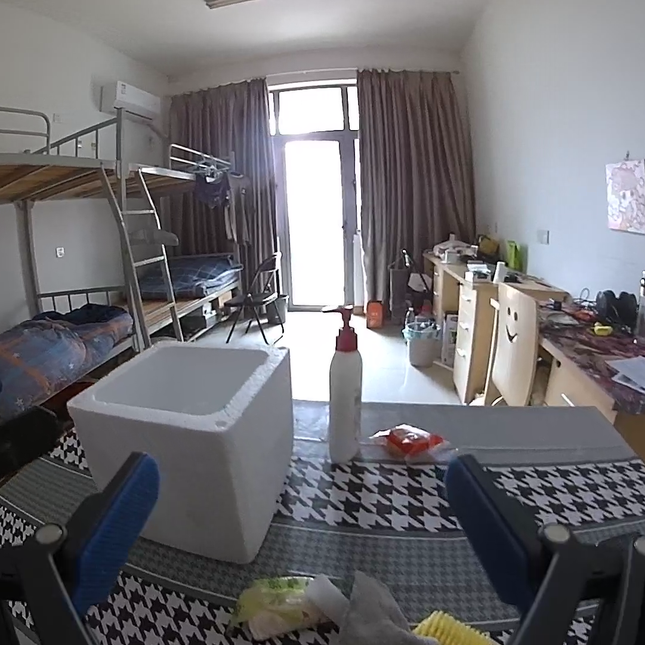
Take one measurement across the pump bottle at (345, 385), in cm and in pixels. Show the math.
Real size ≈ 19.7 cm
Edge pixels: (344, 463), (347, 306)
Size in pixels = √((347 - 344)² + (463 - 306)²) = 157 px
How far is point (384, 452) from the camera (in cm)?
46.8
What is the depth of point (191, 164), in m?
2.573
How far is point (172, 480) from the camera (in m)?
0.274
